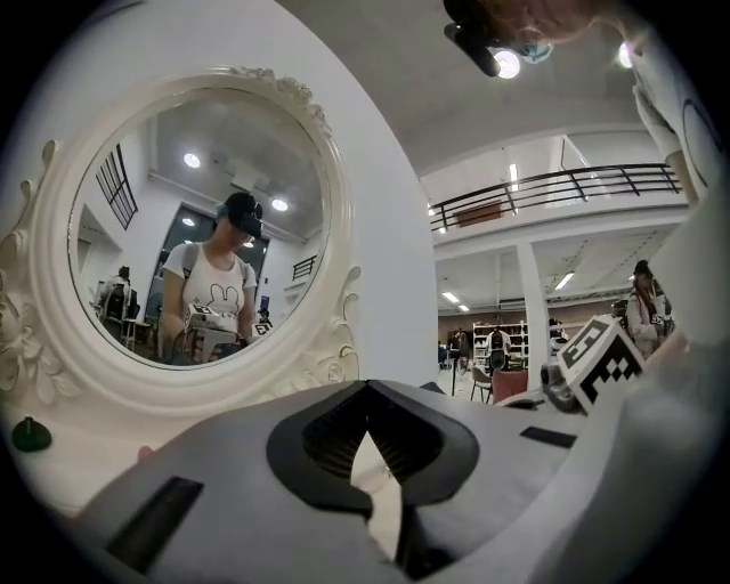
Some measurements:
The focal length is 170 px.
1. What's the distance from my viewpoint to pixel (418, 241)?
About 85.9 centimetres
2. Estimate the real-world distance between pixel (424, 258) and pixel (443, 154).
About 432.1 centimetres
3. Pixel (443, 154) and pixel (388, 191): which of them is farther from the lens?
Pixel (443, 154)
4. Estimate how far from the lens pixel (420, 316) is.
About 74.8 centimetres
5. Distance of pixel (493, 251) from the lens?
About 247.4 centimetres
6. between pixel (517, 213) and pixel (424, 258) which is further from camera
Pixel (517, 213)
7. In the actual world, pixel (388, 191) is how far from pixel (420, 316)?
About 55.9 centimetres
